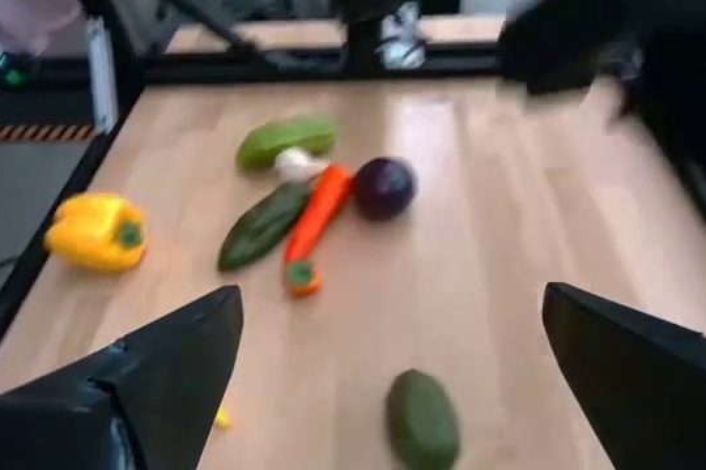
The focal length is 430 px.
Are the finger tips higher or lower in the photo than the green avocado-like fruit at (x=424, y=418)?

Higher.

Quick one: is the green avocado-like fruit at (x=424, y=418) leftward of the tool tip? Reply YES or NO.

NO.

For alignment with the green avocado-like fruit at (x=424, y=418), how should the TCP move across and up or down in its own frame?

Right: 5 cm / down: 17 cm.

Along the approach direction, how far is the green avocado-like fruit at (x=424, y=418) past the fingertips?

14 cm.

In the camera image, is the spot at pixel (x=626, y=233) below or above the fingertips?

Above.

